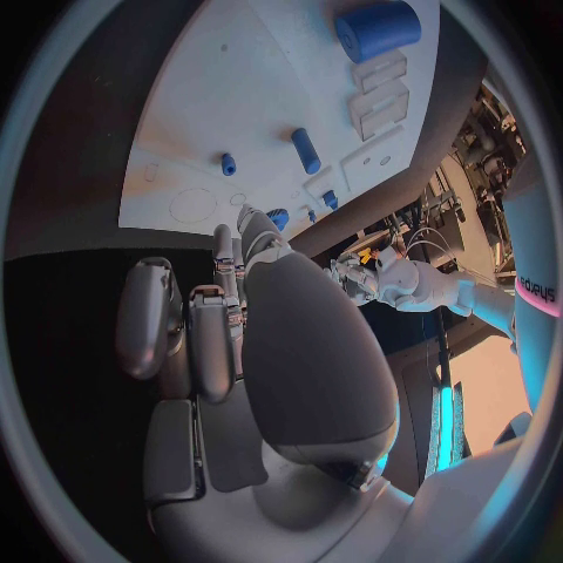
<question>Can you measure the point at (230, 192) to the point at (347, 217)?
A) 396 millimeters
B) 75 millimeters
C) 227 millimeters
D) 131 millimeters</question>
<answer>A</answer>
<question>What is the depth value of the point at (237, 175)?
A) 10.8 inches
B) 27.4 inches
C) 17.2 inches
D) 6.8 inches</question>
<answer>D</answer>
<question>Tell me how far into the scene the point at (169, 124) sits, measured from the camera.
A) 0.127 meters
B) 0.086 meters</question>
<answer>B</answer>
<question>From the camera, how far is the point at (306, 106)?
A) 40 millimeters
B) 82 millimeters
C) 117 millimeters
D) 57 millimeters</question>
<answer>C</answer>
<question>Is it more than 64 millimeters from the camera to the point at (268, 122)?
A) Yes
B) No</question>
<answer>A</answer>
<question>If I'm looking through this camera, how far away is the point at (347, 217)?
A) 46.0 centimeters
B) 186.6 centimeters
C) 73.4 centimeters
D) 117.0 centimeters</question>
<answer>A</answer>
